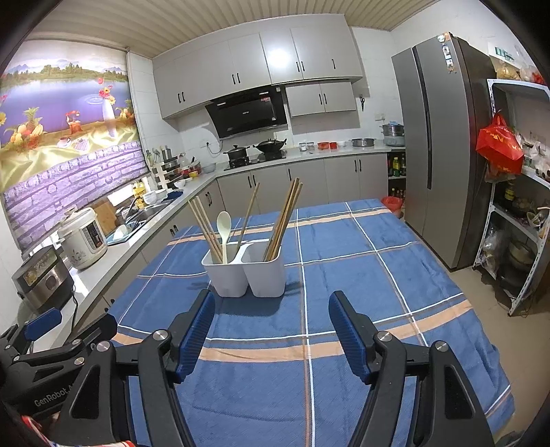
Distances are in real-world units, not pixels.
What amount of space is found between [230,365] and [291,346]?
0.102 meters

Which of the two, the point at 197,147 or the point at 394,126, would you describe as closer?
the point at 394,126

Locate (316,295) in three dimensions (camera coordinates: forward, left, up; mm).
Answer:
(389, -86, -111)

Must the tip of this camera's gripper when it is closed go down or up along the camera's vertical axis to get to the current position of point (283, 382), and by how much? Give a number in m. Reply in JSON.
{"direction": "down", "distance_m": 0.167}

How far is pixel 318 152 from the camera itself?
2180 millimetres

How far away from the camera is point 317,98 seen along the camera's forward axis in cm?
198.6

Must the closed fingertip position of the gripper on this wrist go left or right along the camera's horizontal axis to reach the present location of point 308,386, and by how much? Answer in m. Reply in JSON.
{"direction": "right", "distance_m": 0.049}

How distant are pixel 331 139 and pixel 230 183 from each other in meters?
1.413

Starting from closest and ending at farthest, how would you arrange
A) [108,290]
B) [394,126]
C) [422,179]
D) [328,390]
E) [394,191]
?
[328,390], [108,290], [422,179], [394,126], [394,191]

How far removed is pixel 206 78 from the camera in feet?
5.993

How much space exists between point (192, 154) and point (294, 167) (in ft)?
4.831

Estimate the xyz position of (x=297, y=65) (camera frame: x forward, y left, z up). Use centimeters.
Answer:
(173.4, -28.8, 188.8)

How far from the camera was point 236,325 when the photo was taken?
0.360 metres

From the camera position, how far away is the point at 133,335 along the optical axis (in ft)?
1.165

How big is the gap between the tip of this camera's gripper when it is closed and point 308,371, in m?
0.206

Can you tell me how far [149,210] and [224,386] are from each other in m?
1.563

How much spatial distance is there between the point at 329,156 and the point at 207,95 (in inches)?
61.30

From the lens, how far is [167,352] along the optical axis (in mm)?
74

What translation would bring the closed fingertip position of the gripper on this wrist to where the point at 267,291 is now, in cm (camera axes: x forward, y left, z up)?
(27.0, 0.8, -6.7)

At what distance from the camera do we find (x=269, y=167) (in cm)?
217.8

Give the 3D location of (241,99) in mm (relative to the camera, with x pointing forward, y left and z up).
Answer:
(2060, 353, 1611)

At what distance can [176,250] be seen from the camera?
26.40 inches

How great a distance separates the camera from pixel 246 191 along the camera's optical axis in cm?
232.1

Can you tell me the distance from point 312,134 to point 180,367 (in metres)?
2.809

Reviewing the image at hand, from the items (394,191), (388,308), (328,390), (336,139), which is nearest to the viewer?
(328,390)

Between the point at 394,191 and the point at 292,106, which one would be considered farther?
the point at 394,191

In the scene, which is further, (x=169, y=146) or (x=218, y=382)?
(x=169, y=146)
